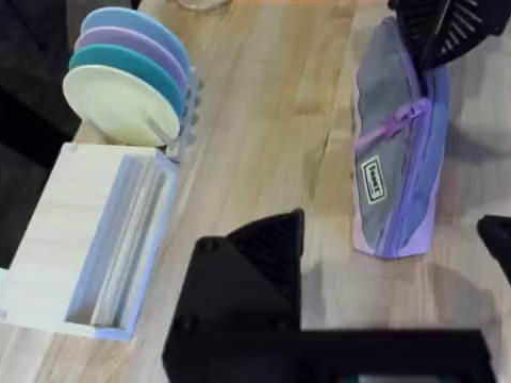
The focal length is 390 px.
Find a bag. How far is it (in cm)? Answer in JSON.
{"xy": [400, 118], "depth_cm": 31.6}
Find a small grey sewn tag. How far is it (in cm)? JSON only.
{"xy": [373, 175], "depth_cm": 33.9}
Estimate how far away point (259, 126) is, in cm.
44.6
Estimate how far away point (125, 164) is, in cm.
39.2
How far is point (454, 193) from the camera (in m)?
0.380
